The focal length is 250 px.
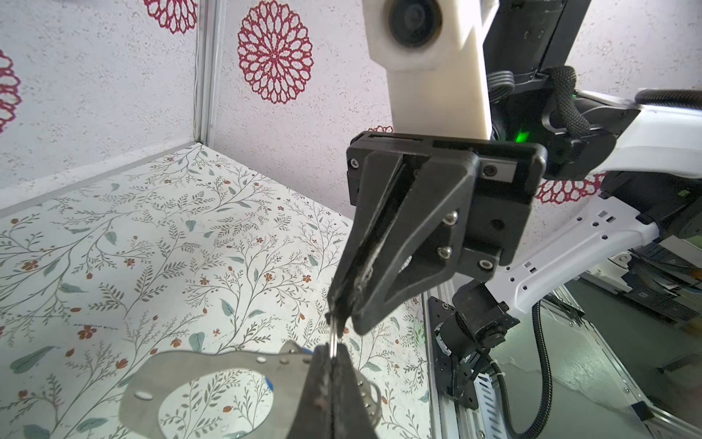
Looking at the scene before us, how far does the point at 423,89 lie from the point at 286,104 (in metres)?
0.628

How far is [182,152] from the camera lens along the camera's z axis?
65.5 cm

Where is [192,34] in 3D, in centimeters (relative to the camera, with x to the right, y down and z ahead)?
(-34.0, -42.5, 61.1)

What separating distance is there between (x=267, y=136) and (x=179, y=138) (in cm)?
25.0

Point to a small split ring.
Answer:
(333, 338)

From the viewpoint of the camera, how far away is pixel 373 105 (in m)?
0.620

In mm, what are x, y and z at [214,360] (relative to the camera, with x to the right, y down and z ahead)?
(-155, 179, 330)

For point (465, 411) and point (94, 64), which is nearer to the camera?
point (465, 411)

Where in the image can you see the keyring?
(171, 374)

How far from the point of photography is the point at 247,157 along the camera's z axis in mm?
785

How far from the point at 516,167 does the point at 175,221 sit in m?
0.530

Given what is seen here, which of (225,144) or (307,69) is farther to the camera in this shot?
(225,144)

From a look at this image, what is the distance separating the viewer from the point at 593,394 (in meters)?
0.540

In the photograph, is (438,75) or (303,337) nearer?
(438,75)

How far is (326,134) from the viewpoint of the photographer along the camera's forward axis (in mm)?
687

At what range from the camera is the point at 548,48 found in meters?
0.153

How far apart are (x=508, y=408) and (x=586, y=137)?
1.424 feet

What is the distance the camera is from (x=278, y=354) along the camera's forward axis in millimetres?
365

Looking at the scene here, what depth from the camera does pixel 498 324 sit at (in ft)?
1.274
